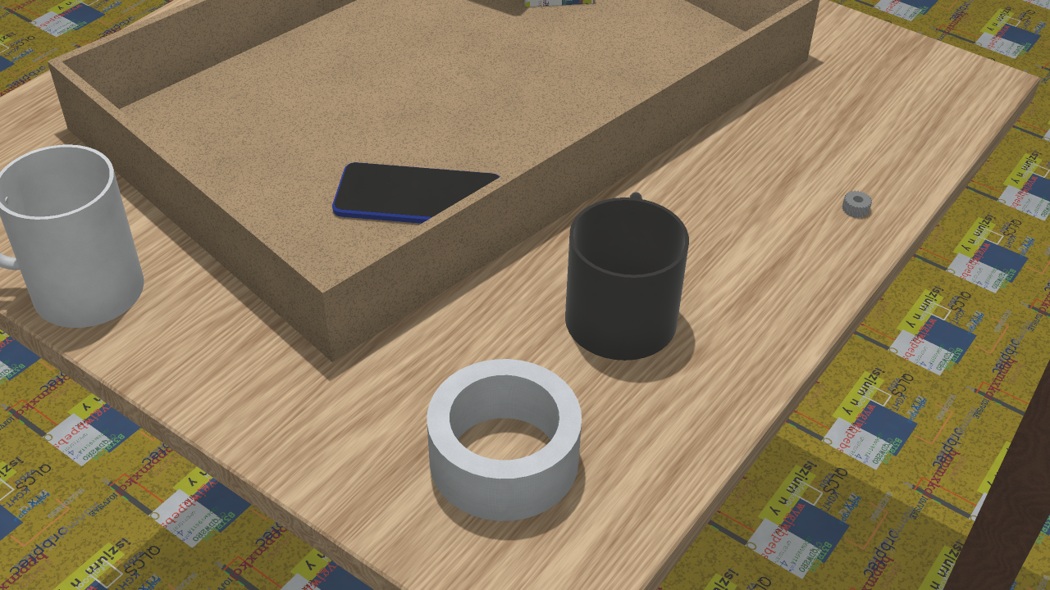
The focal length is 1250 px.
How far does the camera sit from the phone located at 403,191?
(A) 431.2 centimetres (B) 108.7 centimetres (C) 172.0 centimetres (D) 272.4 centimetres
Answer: (B)
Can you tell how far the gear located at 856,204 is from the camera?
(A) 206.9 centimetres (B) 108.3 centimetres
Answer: (B)
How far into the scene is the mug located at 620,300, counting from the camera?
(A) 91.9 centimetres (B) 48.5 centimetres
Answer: (A)
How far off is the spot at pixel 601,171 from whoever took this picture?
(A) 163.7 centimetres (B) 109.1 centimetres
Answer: (B)
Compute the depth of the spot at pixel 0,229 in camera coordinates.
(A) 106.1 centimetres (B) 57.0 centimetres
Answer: (A)
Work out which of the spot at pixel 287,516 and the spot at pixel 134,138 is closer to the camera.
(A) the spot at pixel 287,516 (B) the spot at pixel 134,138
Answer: (A)
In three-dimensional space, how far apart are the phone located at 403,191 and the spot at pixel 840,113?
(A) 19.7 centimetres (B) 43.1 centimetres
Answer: (B)
